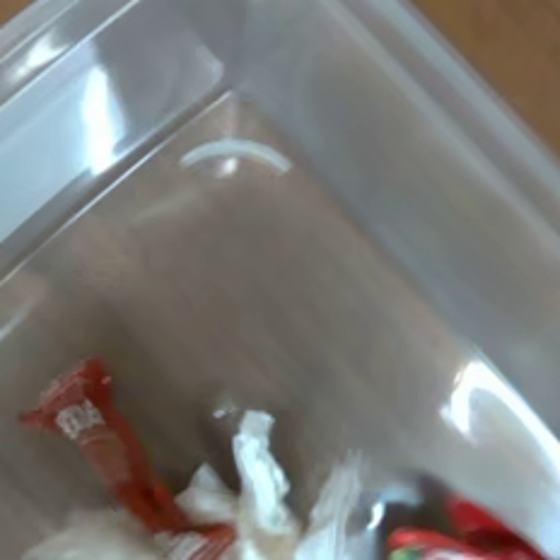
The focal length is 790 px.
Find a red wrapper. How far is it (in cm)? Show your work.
Location: (73, 413)
Opposite edges: (53, 383), (223, 555)
Apparent size = sqrt((223 - 53)**2 + (555 - 383)**2) = 242 px
True size ~ 8.6 cm
Distance = focal length * true size / apparent size = 790 * 8.6 / 242 = 28.1 cm
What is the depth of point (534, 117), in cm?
28.8
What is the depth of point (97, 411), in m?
0.28
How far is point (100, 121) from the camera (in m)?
0.23
